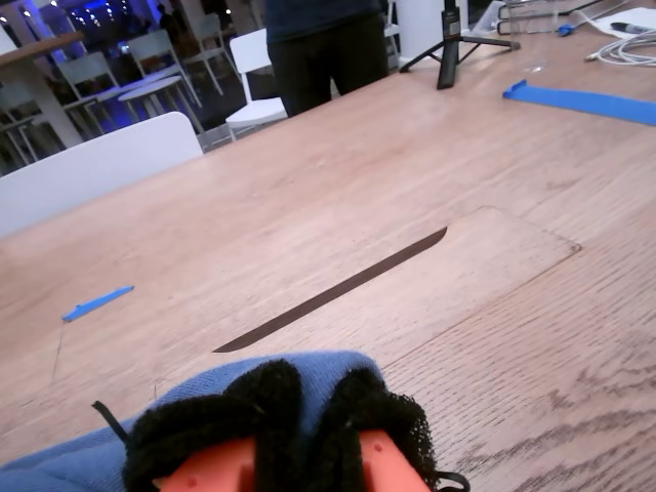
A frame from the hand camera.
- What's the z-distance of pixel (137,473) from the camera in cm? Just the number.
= 7.4
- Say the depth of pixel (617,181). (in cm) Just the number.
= 30.1
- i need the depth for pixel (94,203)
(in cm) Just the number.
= 66.8
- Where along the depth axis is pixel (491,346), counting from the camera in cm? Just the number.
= 21.2
